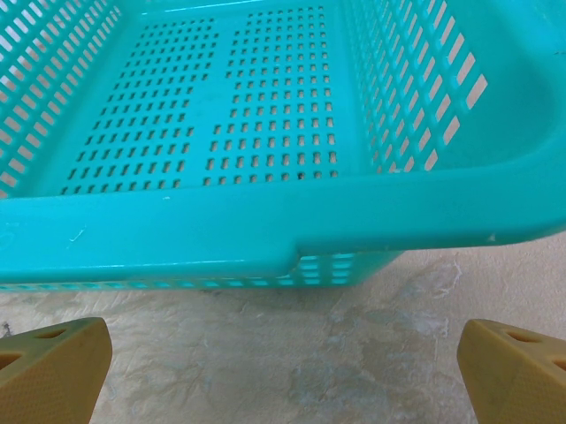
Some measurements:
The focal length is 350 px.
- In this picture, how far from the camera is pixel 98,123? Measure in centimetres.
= 24.3
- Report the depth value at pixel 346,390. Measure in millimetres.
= 133
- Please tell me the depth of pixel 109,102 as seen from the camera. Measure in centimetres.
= 25.6
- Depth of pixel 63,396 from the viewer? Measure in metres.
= 0.077
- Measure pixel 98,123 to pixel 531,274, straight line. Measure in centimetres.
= 27.0
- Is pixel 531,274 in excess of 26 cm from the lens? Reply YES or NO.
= NO
